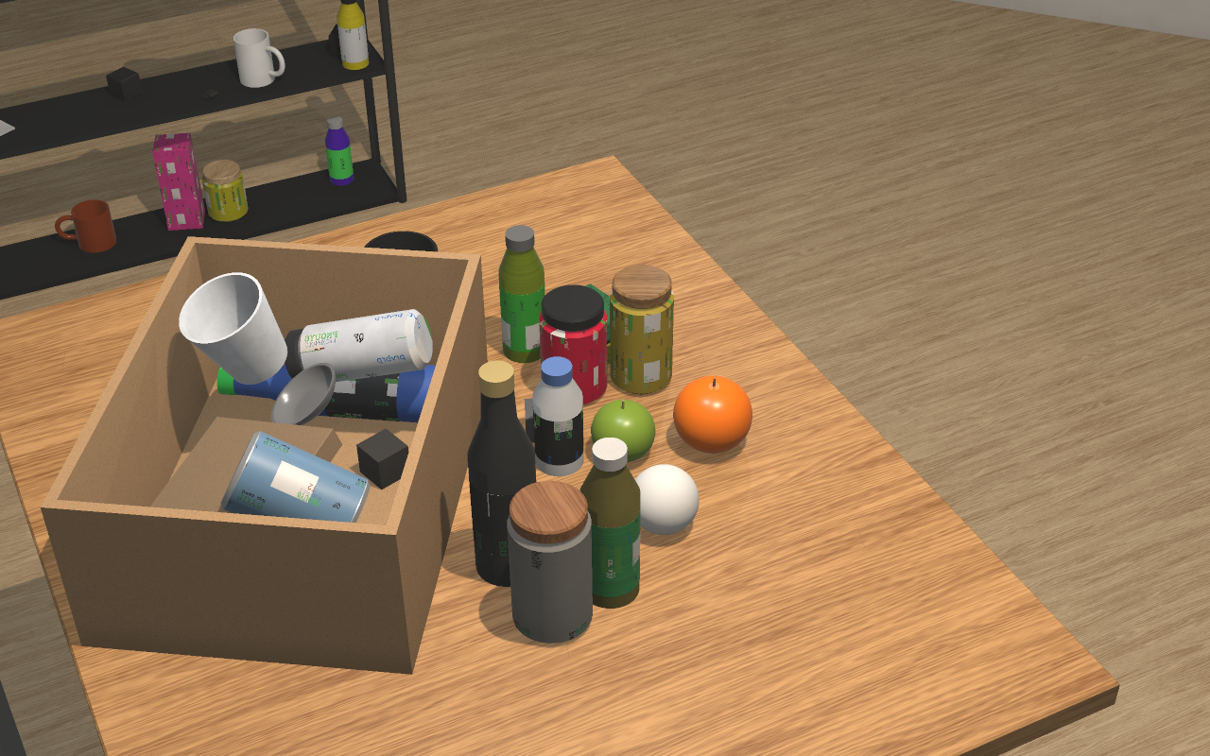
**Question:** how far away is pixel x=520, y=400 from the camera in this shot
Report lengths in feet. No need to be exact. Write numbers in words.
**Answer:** six feet

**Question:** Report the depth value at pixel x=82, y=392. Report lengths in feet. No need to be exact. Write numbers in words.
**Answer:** six feet

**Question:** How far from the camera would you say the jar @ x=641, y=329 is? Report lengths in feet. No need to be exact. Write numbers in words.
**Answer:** six feet

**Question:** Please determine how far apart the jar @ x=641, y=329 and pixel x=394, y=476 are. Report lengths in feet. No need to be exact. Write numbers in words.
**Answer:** one foot

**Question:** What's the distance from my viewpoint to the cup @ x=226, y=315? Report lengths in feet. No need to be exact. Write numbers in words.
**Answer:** five feet

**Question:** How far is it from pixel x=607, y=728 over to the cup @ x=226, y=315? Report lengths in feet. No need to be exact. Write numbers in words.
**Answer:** two feet

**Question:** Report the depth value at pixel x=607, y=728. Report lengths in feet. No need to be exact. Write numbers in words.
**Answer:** five feet

